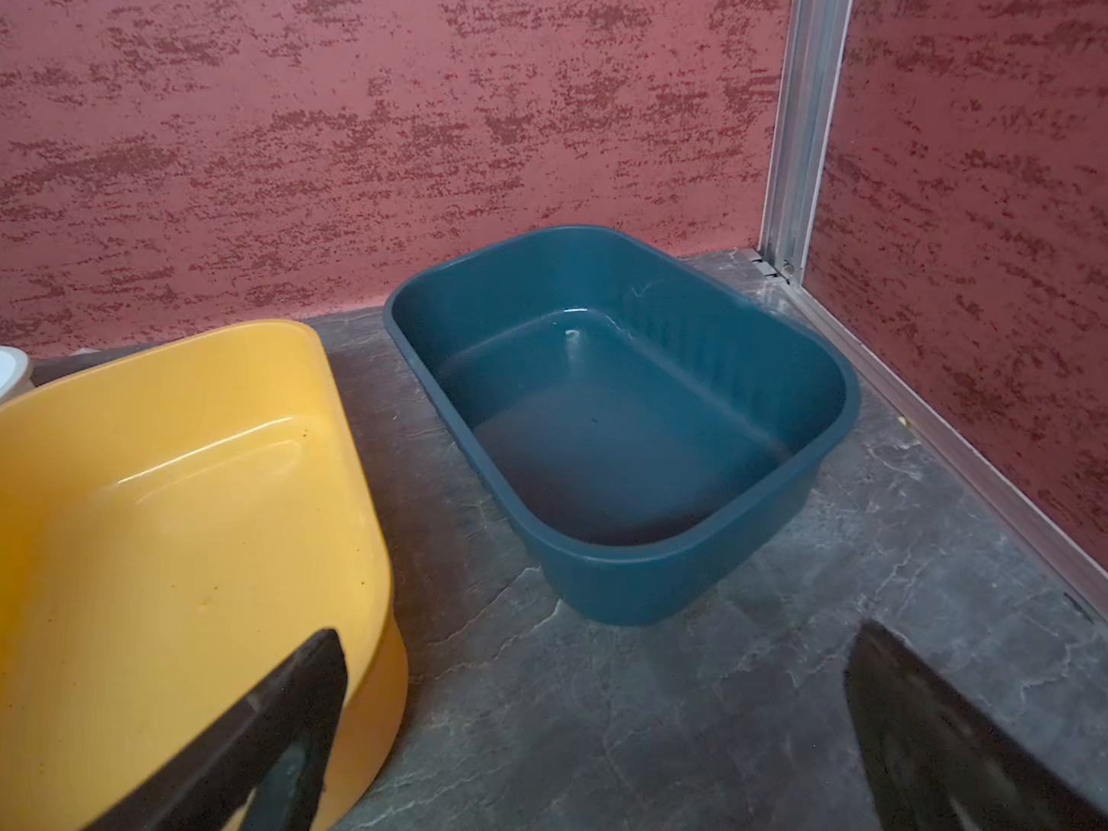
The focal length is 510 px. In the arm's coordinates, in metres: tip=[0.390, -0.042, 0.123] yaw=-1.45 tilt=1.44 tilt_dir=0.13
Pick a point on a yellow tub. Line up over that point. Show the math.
Yellow tub: at (133, 534)
Spot straight below the gripper: below the image
Offset right in the image ≈ -0.237 m
Offset up in the image ≈ 0.121 m
Image right, in the arm's axes = (cos(yaw), sin(yaw)) = (cos(-1.45), sin(-1.45)) = (0.121, -0.993)
Image up, in the arm's axes = (-sin(yaw), cos(yaw)) = (0.993, 0.121)
Move = offset right × image right + offset up × image up = -0.237 × (0.121, -0.993) + 0.121 × (0.993, 0.121) = (0.091, 0.250) m
Goal = tip + move = (0.390, -0.042) + (0.091, 0.250) = (0.481, 0.208) m
Distance to move = √(0.091² + 0.250²) = 0.266 m
Already lined up (within 0.02 m)? 0.266 ≥ 0.02, so no
